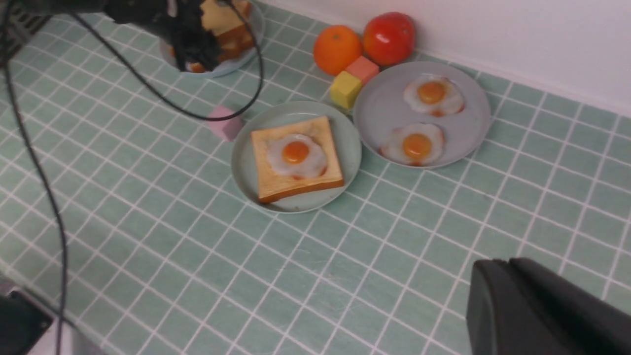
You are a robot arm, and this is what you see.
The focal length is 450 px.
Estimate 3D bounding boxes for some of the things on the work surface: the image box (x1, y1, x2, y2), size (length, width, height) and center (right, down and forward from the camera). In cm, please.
red apple: [363, 12, 416, 66]; [7.6, 5.4, 7.5]; [11.3, -19.7, 68.4] cm
yellow cube: [330, 71, 362, 109]; [4.0, 3.8, 3.5]; [4.7, -12.7, 67.8] cm

